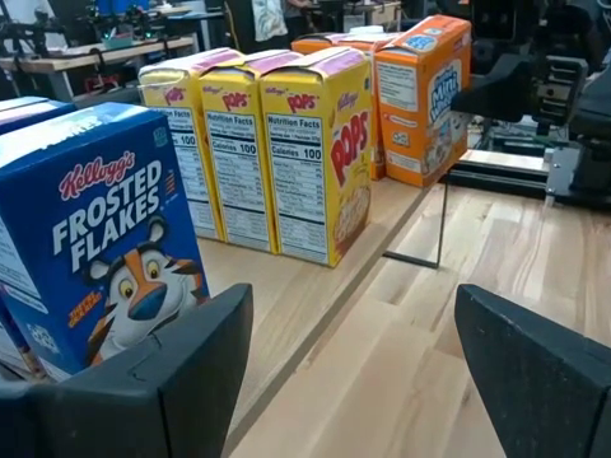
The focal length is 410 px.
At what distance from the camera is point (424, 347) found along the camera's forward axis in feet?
1.306

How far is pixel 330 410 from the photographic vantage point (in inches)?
13.72

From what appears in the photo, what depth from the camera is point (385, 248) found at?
30.5 centimetres

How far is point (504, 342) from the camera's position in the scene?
0.081 metres

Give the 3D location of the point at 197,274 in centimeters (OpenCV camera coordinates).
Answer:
(-5.4, 2.3, 21.1)

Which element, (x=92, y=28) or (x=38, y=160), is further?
(x=92, y=28)

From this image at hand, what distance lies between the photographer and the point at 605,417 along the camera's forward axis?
56 millimetres

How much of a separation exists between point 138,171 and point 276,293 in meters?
0.119

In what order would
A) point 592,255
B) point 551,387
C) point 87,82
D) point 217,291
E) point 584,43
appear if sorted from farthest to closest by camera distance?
point 87,82
point 592,255
point 584,43
point 217,291
point 551,387

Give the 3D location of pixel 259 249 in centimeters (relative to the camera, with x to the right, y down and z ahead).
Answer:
(-3.3, 1.5, 29.8)

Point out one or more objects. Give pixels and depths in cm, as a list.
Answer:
- shelf (293,291): 25.6 cm
- blue boxes (103,242): 15.9 cm

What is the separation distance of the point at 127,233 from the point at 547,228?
0.572 meters

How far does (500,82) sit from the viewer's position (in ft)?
1.139

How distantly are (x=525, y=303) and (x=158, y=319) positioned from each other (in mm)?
397

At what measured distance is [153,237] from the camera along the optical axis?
180 mm

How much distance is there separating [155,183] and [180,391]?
12.8 centimetres

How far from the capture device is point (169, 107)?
0.269 m

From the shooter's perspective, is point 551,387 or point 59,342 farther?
point 59,342
